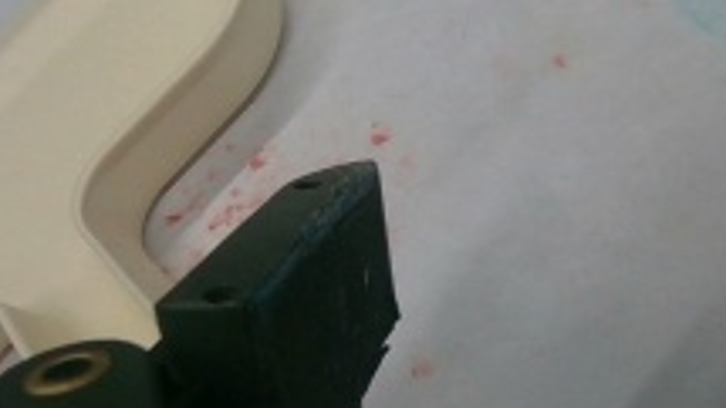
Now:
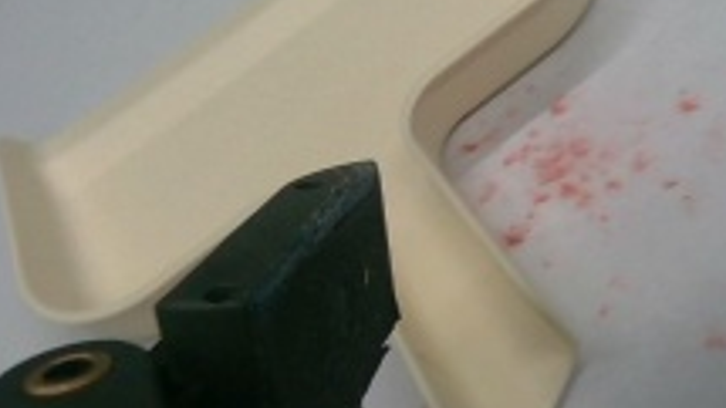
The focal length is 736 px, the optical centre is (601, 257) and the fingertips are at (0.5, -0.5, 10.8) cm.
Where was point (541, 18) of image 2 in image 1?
[219, 73]
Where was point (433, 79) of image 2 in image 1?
[103, 158]
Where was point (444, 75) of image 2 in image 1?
[115, 152]
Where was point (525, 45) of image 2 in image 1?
[208, 104]
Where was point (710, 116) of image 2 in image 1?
[401, 144]
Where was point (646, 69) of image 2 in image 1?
[338, 108]
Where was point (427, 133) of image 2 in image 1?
[112, 213]
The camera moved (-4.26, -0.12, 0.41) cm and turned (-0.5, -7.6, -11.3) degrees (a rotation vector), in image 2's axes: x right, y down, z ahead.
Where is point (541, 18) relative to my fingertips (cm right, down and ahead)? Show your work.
In image 1: (219, 73)
Lens distortion: small
Corrected for the turn = (219, 73) rotated by (0.5, 7.6, 11.3) degrees = (375, 18)
Parallax in x = 375 - 541 = -166 px
Pixels from centre = 375 - 601 = -226 px
Depth = (focal length × move right - pixels from centre × move ahead) / parallax = (736 × (-4.26) - (-226) × 0.41) / (-166) = (-3135.36 - (-92.66)) / (-166) = -3042.7 / (-166) = 18.3 cm
Right of the camera = (x - centre x) × depth / focal length = (541 - 601) × 18.3 / 736 = -1.5 cm
Down from the camera = (y - centre y) × depth / focal length = (18 - 257) × 18.3 / 736 = -5.9 cm
Offset = (right, down, depth) - fingertips = (-1.5, -5.9, 18.3) - (0.5, -0.5, 10.8) = (-2.0, -5.4, 7.5) cm
Between the fingers? no
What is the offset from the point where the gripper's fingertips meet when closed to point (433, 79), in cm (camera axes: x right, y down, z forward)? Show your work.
In image 1: (103, 158)
Lens distortion: small
Corrected for the turn = (103, 158) rotated by (0.5, 7.6, 11.3) degrees = (260, 79)
Parallax in x = 260 - 433 = -173 px
Pixels from centre = 260 - 601 = -341 px
Depth = (focal length × move right - pixels from centre × move ahead) / parallax = (736 × (-4.26) - (-341) × 0.41) / (-173) = (-3135.36 - (-139.81)) / (-173) = -2995.55 / (-173) = 17.3 cm
Right of the camera = (x - centre x) × depth / focal length = (433 - 601) × 17.3 / 736 = -3.9 cm
Down from the camera = (y - centre y) × depth / focal length = (79 - 257) × 17.3 / 736 = -4.2 cm
Offset = (right, down, depth) - fingertips = (-3.9, -4.2, 17.3) - (0.5, -0.5, 10.8) = (-4.4, -3.7, 6.5) cm
Between the fingers? no
